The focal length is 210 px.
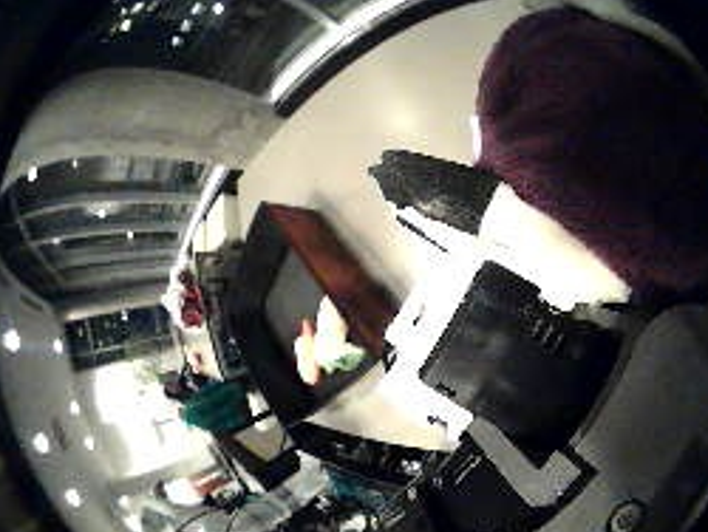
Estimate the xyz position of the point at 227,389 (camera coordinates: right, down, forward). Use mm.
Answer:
(-1287, 1177, 1746)

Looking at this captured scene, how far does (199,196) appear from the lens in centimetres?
267.1

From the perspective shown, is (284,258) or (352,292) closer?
(352,292)

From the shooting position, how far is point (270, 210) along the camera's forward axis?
1.293ft

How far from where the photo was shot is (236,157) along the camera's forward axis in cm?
134.3

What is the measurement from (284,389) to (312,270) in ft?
1.335

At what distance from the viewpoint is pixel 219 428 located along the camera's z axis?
1.519 m

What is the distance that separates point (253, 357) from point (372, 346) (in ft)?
1.463

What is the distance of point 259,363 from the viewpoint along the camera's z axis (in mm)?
542

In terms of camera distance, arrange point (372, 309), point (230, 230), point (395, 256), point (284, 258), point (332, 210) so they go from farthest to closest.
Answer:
point (230, 230)
point (284, 258)
point (332, 210)
point (395, 256)
point (372, 309)

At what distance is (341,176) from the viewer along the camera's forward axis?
0.458 metres

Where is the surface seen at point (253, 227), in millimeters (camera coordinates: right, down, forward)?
(-219, -85, 446)

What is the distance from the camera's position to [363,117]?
0.417 m

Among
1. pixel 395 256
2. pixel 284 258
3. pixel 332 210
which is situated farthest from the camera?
pixel 284 258

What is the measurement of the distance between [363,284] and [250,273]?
331mm

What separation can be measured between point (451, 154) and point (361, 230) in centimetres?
22.0

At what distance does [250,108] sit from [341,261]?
146.7cm

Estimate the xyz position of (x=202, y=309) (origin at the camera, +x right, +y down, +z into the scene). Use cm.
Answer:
(-110.3, 29.0, 135.1)

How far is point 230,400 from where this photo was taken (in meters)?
1.713

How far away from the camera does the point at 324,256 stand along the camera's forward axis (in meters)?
0.374

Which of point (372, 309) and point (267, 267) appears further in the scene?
point (267, 267)

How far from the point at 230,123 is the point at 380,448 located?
1.914m

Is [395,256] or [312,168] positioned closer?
[395,256]
